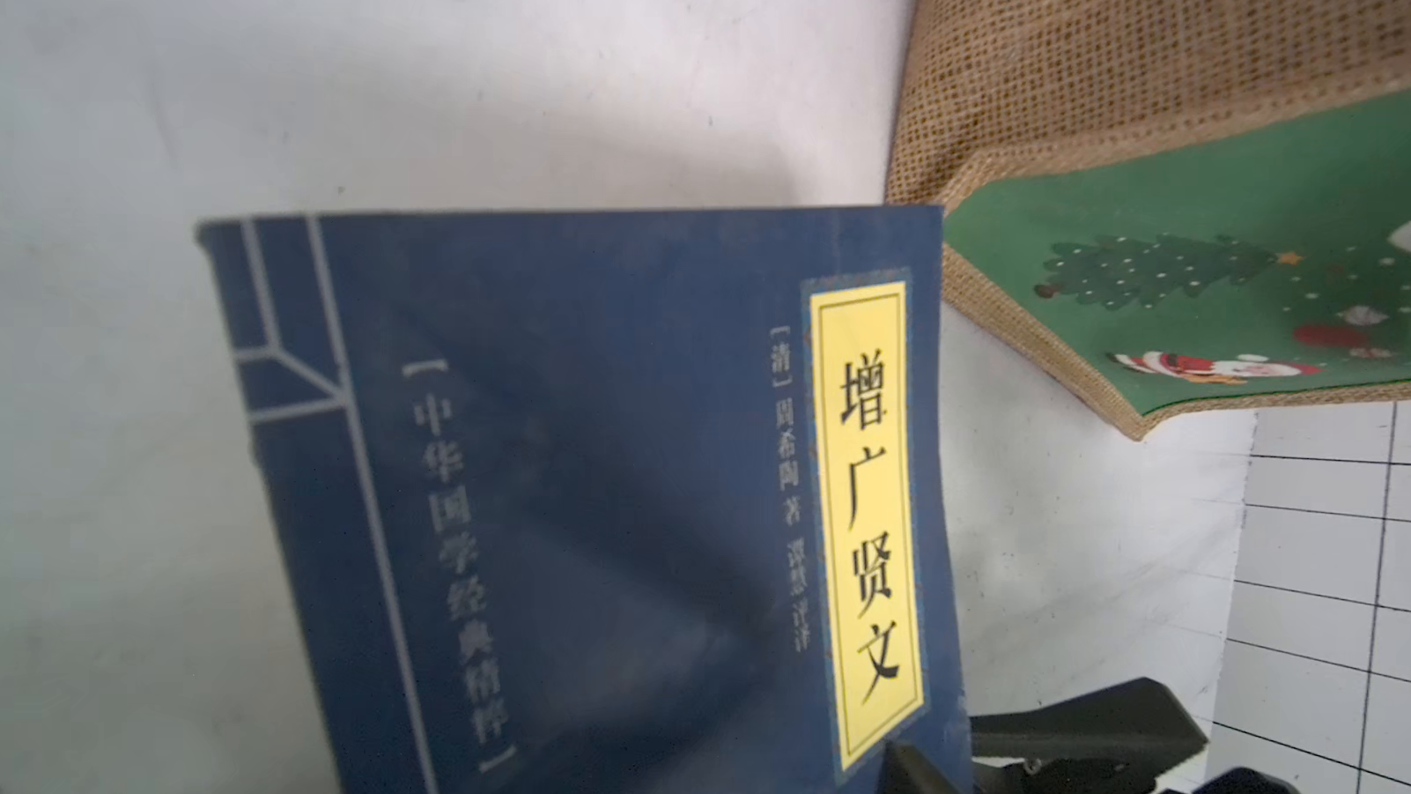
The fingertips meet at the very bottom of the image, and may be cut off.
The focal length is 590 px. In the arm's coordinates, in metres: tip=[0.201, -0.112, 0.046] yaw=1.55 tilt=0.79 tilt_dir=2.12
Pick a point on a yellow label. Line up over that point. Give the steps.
Yellow label: at (873, 643)
Going straight down, the gripper lands at: (538, 697)
Error right in the image ≈ 0.055 m
Error up in the image ≈ 0.008 m
Image right, in the arm's axes = (cos(yaw), sin(yaw)) = (cos(1.55), sin(1.55)) = (0.021, 1.000)
Image up, in the arm's axes = (-sin(yaw), cos(yaw)) = (-1.000, 0.021)
Move = error right × image right + error up × image up = 0.055 × (0.021, 1.000) + 0.008 × (-1.000, 0.021) = (-0.007, 0.055) m
Goal = tip + move = (0.201, -0.112) + (-0.007, 0.055) = (0.194, -0.057) m
Length of the move = √((-0.007)² + 0.055²) = 0.055 m
Already lined up (within 0.02 m)? 0.055 ≥ 0.02, so no
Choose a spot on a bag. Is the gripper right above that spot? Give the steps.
Bag: at (1172, 137)
Going straight down, the gripper lands at: (538, 697)
Error right in the image ≈ 0.110 m
Error up in the image ≈ 0.106 m
Image right, in the arm's axes = (cos(yaw), sin(yaw)) = (cos(1.55), sin(1.55)) = (0.021, 1.000)
Image up, in the arm's axes = (-sin(yaw), cos(yaw)) = (-1.000, 0.021)
Move = error right × image right + error up × image up = 0.110 × (0.021, 1.000) + 0.106 × (-1.000, 0.021) = (-0.104, 0.112) m
Goal = tip + move = (0.201, -0.112) + (-0.104, 0.112) = (0.097, 0.000) m
Length of the move = √((-0.104)² + 0.112²) = 0.153 m
Lined up (within 0.02 m)? 0.153 ≥ 0.02, so no
